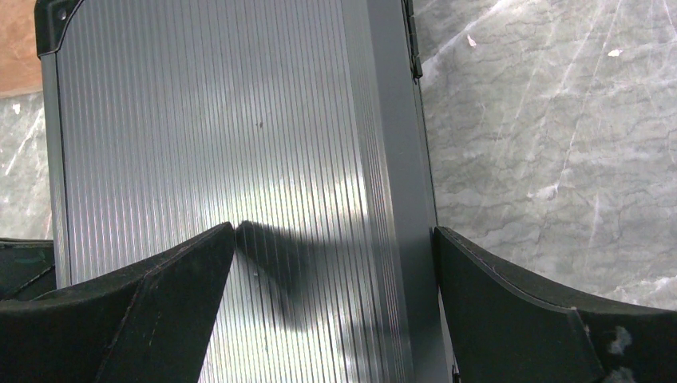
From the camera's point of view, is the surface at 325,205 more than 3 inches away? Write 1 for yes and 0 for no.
1
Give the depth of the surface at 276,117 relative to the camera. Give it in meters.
Along the camera's viewing axis, the surface at 276,117 is 0.145 meters out.
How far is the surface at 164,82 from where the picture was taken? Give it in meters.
Looking through the camera, the surface at 164,82 is about 0.168 meters away.
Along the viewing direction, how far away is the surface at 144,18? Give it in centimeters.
The distance between the lens and the surface at 144,18 is 17.4 centimeters.
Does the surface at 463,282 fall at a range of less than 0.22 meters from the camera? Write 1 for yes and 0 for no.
1
